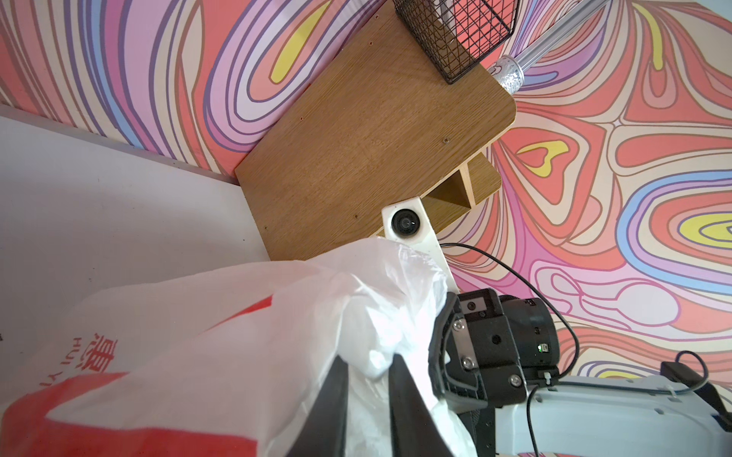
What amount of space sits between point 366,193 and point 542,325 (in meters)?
0.244

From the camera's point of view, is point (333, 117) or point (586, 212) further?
point (586, 212)

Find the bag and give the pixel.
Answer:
(198, 336)

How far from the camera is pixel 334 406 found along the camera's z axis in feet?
0.226

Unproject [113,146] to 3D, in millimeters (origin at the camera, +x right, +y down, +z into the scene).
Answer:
(-329, -100, 335)

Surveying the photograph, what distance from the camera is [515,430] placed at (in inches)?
9.22

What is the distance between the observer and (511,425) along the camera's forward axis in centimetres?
23.4

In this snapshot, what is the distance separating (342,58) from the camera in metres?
0.407

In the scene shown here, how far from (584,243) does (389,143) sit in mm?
534

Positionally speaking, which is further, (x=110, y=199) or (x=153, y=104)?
(x=153, y=104)

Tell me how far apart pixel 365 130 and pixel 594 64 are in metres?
0.648

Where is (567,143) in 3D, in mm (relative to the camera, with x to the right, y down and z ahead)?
(491, -195, 615)

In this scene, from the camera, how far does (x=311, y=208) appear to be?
40.4cm

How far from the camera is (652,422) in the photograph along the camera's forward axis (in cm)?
21.9

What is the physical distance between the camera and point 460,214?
0.604m

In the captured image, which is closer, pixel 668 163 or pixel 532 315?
pixel 532 315

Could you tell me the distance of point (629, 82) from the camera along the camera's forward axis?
1.883 ft

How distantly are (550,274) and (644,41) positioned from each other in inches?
21.31
